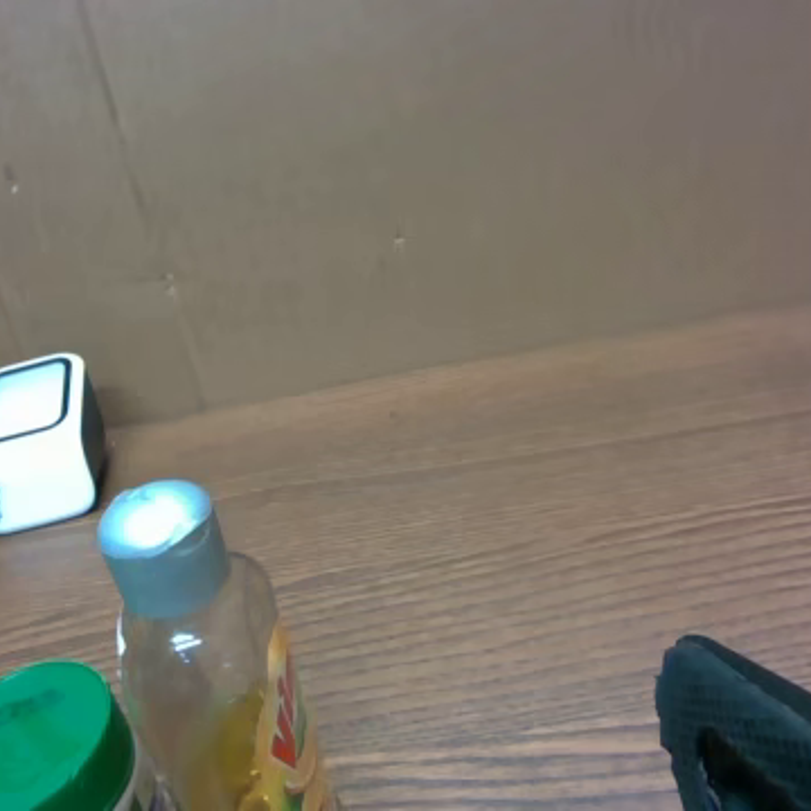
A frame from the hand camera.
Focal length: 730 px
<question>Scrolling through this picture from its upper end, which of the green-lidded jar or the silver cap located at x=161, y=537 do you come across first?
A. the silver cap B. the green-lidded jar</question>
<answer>A</answer>
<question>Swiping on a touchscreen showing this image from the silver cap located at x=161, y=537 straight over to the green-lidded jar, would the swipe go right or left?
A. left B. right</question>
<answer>A</answer>
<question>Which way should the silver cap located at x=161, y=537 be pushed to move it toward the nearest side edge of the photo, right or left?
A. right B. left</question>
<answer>B</answer>
